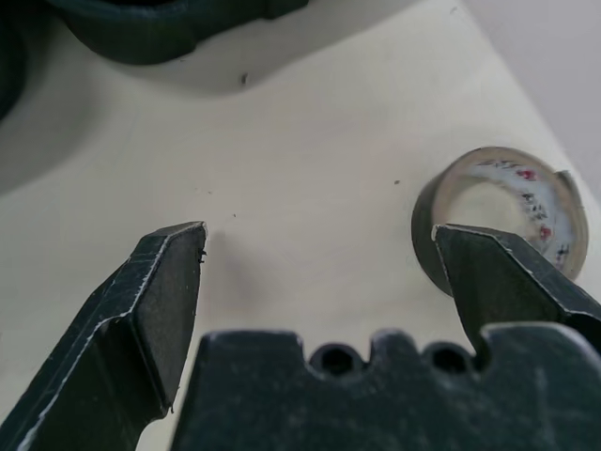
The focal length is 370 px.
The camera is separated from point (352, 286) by 12.0 centimeters.
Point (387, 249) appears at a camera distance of 12.5 centimeters.
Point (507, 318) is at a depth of 7.3 centimeters.
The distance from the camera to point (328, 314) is 11.6 centimeters.
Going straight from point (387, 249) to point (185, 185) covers 7.0 centimeters.
